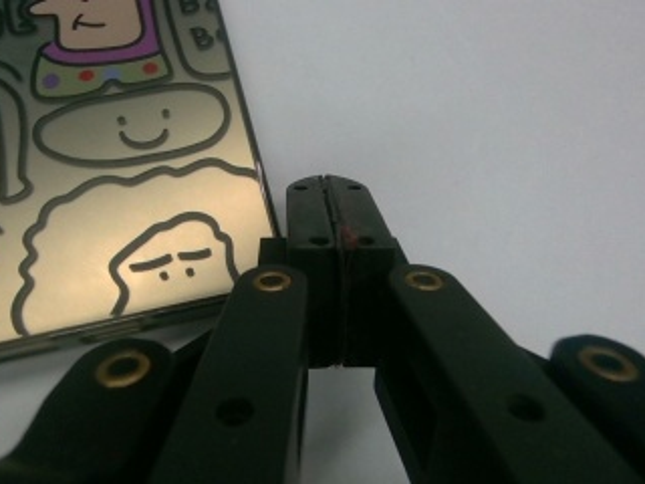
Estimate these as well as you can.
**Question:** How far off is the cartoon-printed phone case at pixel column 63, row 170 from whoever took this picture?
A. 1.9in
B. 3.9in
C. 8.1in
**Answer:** B

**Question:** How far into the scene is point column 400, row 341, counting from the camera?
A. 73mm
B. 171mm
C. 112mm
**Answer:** A

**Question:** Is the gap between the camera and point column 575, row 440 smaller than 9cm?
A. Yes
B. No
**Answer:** A

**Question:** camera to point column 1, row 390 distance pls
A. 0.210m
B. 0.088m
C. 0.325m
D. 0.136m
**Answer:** B

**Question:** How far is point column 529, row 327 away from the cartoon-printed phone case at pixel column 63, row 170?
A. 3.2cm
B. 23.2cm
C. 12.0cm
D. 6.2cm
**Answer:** C

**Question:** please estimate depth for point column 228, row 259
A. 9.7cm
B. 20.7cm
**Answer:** A

